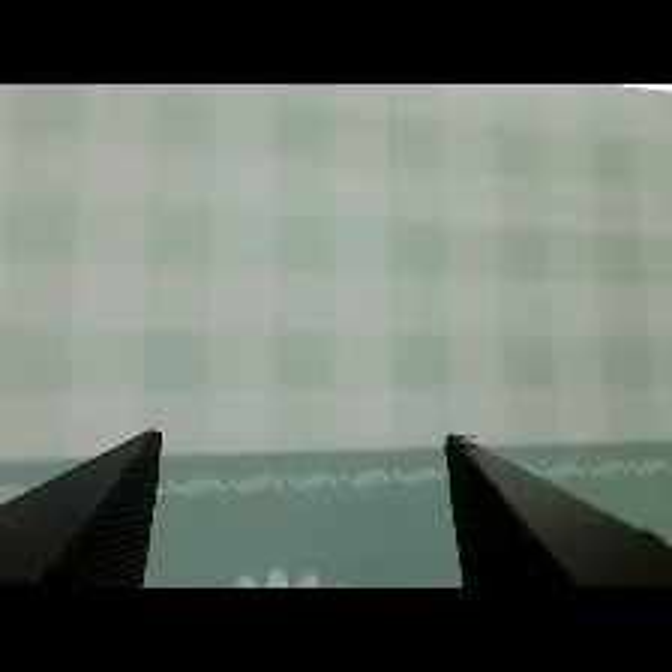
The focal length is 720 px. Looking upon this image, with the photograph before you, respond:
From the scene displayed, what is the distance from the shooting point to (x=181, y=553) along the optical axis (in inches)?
15.88

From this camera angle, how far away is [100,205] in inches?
16.55

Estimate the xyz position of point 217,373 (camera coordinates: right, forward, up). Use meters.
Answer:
(-0.056, 0.424, -0.015)

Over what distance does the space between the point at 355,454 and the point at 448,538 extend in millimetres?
80

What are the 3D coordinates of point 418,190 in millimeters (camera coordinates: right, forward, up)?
(70, 479, 105)

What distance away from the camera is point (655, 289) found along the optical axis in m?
0.520

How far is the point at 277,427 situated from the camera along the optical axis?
42.9cm

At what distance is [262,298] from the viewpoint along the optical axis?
17.26 inches

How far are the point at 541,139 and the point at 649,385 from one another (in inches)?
7.49

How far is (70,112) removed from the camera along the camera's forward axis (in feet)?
1.393

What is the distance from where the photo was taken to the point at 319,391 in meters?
0.440

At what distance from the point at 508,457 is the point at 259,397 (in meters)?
0.169

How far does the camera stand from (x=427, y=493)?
1.477ft

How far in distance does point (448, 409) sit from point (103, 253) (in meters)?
0.232

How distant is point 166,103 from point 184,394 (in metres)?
0.179

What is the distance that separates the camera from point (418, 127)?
487 mm

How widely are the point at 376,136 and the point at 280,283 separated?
0.123m

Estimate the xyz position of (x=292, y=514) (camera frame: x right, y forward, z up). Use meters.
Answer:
(-0.012, 0.425, -0.098)
